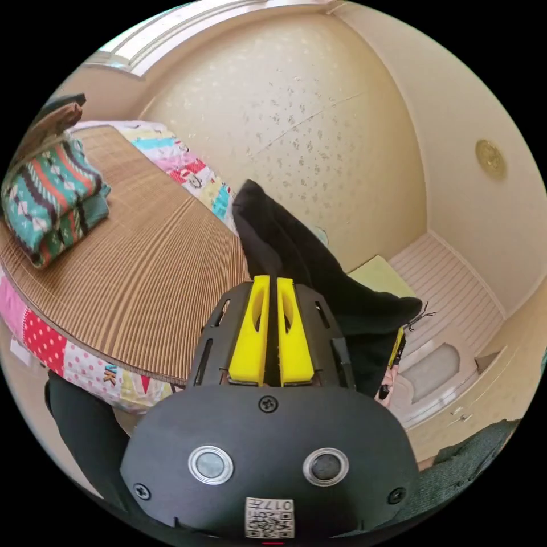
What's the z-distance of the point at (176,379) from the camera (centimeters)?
19.9 cm

